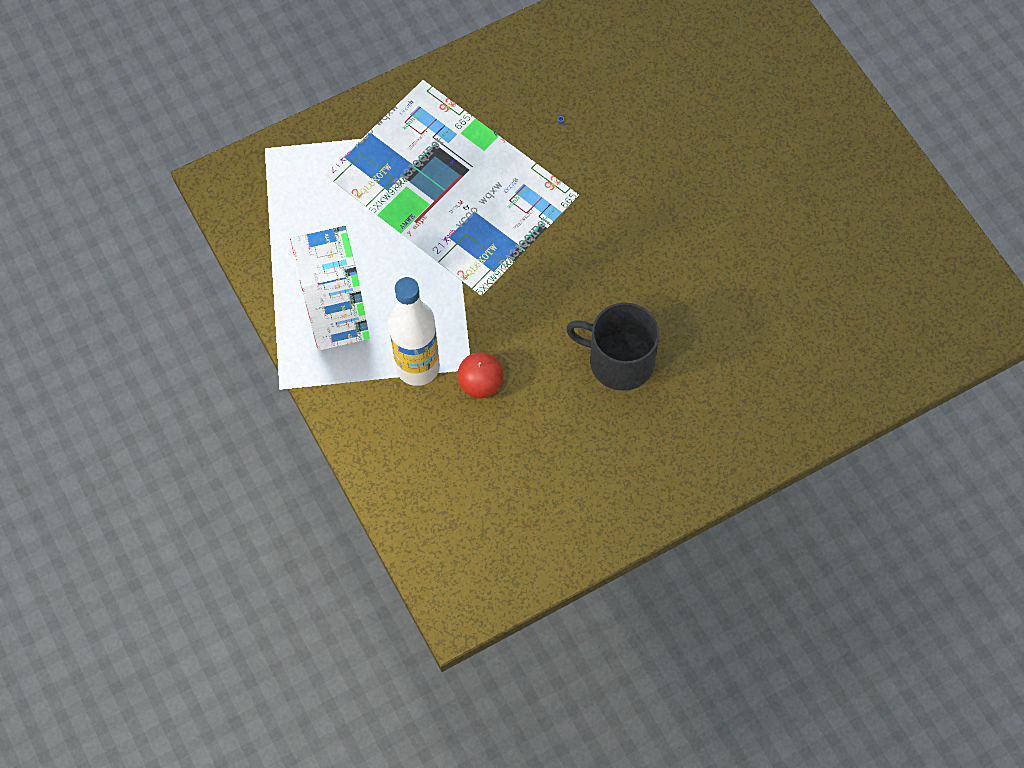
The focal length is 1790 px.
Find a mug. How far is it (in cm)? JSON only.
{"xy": [620, 345], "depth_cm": 243.6}
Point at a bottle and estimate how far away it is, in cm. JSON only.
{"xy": [413, 335], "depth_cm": 228.5}
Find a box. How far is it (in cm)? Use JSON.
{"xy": [330, 287], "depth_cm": 228.7}
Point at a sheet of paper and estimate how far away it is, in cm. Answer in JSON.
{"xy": [452, 186], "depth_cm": 254.3}
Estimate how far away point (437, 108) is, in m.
2.597
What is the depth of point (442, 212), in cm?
252.7
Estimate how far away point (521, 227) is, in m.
2.515
